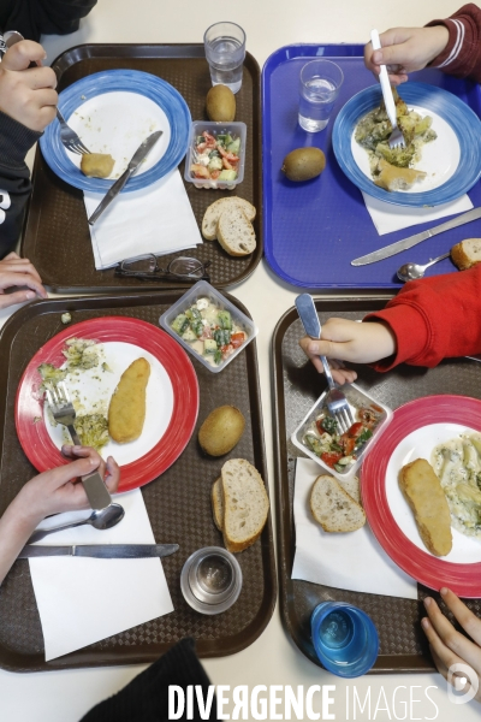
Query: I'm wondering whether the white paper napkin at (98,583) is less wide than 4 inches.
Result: No
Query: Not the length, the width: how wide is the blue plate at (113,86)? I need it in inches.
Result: 10 inches
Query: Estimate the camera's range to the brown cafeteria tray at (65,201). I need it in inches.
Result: 34 inches
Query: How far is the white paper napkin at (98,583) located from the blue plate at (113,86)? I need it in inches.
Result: 30 inches
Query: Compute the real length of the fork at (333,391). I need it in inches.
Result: 7 inches
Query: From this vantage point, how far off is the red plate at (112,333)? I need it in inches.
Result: 30 inches
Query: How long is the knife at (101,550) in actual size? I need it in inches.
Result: 7 inches
